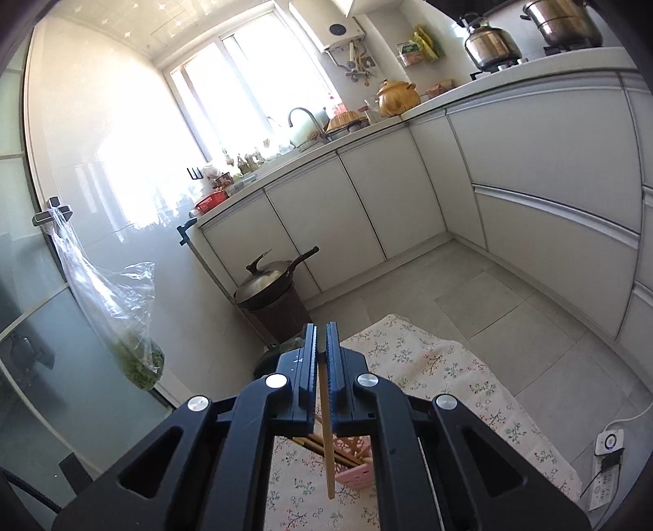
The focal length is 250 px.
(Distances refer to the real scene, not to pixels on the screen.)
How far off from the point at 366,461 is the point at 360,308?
1008 millimetres

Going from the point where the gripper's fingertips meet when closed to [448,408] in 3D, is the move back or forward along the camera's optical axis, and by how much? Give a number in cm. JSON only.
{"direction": "back", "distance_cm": 6.8}

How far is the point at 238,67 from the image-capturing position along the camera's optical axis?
4.643 ft

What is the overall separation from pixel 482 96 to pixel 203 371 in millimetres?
1270

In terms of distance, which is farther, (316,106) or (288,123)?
(316,106)

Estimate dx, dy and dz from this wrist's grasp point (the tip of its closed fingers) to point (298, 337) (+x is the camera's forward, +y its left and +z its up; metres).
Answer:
(0.817, 0.095, -0.223)

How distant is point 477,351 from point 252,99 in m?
2.062

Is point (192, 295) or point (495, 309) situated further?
point (192, 295)

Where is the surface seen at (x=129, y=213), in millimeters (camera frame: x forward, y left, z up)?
(694, 699, 207)

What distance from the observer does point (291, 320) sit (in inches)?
45.07

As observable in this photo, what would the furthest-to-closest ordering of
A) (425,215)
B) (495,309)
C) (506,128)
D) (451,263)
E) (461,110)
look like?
1. (425,215)
2. (451,263)
3. (495,309)
4. (461,110)
5. (506,128)

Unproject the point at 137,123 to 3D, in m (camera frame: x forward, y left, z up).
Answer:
(0.869, 0.959, 0.763)

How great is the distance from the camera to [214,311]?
101.9 cm

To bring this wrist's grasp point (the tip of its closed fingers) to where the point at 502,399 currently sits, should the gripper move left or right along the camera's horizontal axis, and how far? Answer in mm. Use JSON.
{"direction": "right", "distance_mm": 316}

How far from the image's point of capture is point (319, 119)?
56.26 inches

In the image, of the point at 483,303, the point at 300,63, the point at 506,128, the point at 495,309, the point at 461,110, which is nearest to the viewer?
the point at 506,128

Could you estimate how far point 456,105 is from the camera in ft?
2.093

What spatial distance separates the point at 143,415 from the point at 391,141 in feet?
4.634

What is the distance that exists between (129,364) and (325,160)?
1.126 meters

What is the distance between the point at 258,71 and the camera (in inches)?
56.81

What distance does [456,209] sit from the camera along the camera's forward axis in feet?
3.544

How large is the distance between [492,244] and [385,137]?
0.720m

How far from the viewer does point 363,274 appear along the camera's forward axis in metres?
1.391

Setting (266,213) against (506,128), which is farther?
(266,213)

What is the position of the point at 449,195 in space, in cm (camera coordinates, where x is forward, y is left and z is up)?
(107.6, -62.1, 36.2)

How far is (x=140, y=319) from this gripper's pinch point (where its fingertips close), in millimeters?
401

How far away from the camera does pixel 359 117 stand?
1.225m
